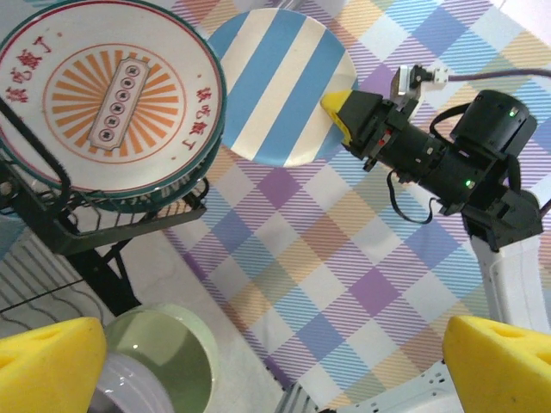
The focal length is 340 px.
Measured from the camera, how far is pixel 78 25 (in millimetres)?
313

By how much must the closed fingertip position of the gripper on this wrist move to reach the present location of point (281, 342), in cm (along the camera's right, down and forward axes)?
(2.8, 30.8, 76.9)

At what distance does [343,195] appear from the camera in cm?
83.7

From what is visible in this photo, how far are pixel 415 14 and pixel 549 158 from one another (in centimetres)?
44.2

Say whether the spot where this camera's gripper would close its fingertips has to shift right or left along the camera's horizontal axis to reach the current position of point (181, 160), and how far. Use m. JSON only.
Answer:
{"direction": "left", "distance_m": 0.080}

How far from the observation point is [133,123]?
12.17 inches

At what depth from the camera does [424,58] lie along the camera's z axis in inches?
30.92

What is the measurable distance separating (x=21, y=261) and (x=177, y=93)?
33.5 centimetres

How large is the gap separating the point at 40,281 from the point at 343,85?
475mm

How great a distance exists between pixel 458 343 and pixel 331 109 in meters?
0.35

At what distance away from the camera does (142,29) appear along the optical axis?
0.33 metres

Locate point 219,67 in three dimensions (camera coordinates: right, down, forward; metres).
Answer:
(-0.049, -0.134, 0.322)

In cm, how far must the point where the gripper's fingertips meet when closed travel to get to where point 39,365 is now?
5.4

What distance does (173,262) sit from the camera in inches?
31.79

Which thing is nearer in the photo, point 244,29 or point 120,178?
point 120,178

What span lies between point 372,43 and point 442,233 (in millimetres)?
487

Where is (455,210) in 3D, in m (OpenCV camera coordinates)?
(0.217, 0.003, 0.394)

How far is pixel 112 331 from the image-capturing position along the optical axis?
0.40m

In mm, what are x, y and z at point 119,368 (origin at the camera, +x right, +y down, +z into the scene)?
(-128, 136, 282)

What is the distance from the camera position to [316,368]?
837mm

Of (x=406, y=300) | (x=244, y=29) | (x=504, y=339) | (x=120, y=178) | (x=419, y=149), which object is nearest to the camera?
(x=504, y=339)

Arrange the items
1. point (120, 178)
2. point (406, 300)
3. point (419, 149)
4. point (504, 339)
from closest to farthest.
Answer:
point (504, 339) < point (120, 178) < point (419, 149) < point (406, 300)

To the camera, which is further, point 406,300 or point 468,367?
point 406,300

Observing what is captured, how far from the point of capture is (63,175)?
0.21 metres

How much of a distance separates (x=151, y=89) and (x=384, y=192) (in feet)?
2.06

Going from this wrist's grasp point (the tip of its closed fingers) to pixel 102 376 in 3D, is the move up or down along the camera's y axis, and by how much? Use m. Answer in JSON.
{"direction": "down", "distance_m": 0.101}
